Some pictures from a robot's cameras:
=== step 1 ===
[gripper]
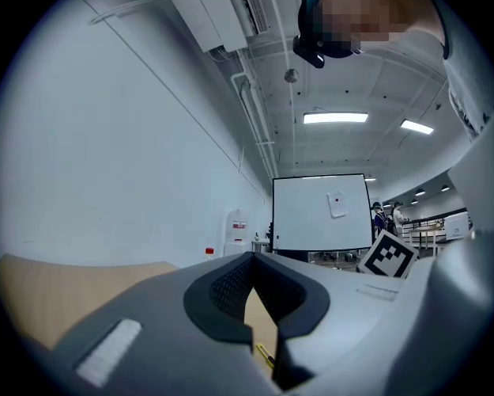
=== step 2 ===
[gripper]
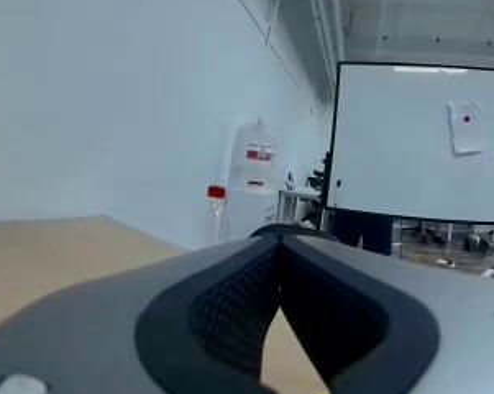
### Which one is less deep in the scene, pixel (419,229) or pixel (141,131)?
Pixel (141,131)

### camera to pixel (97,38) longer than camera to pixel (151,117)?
Nope

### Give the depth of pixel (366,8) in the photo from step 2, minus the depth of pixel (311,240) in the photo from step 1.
1.48 metres

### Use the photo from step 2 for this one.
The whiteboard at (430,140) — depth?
~1.04 metres

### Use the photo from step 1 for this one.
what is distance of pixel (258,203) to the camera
~3.15 metres

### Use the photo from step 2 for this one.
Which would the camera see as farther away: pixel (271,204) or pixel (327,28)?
Pixel (327,28)

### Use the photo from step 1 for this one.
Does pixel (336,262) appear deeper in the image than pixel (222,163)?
Yep

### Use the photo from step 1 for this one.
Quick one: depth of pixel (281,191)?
~1.36 metres

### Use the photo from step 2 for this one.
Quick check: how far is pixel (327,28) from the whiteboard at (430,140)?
~1.90 metres

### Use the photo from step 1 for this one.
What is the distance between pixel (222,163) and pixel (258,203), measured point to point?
~1.84 metres

